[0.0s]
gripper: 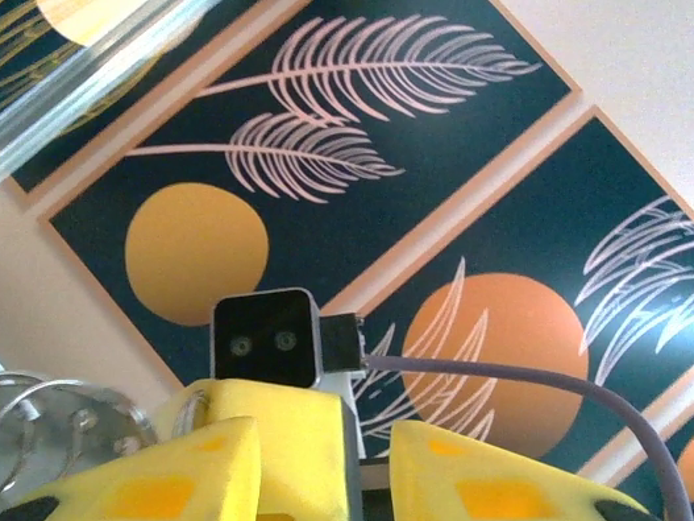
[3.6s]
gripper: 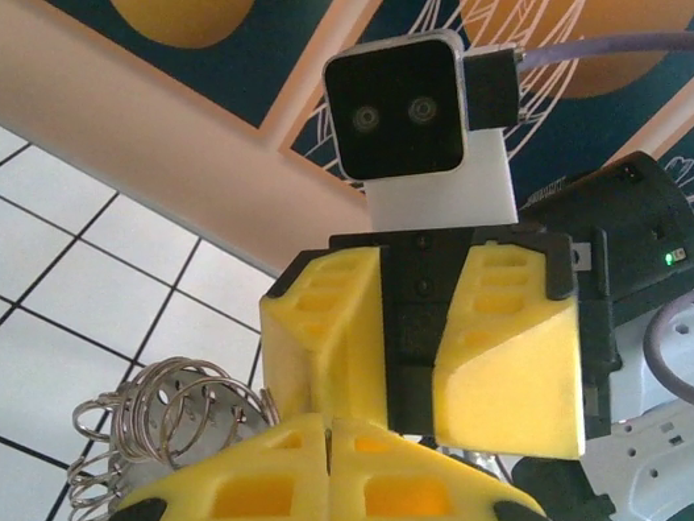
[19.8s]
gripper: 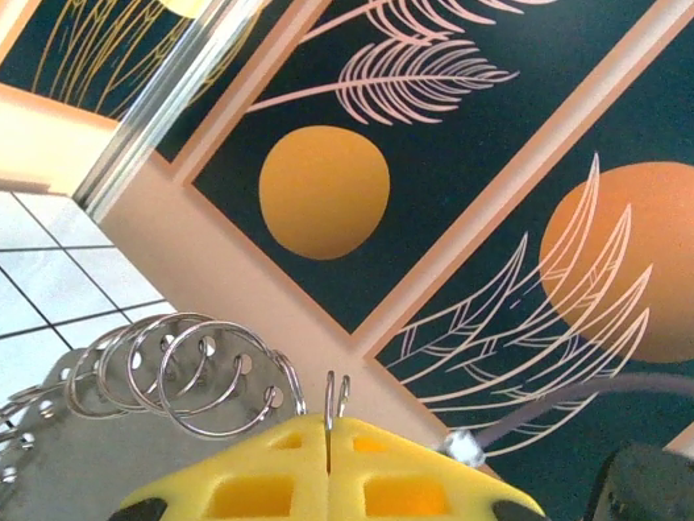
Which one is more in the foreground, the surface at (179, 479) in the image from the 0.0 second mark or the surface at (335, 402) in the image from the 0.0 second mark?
The surface at (179, 479) in the image from the 0.0 second mark.
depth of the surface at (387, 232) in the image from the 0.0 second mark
Approx. 65.0 cm.
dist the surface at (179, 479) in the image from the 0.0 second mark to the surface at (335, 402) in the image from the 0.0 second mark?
Approx. 6.1 cm.
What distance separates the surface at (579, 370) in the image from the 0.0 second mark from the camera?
Approx. 65.2 cm.
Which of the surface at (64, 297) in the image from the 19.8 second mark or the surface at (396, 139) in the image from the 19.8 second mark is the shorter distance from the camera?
The surface at (64, 297) in the image from the 19.8 second mark.
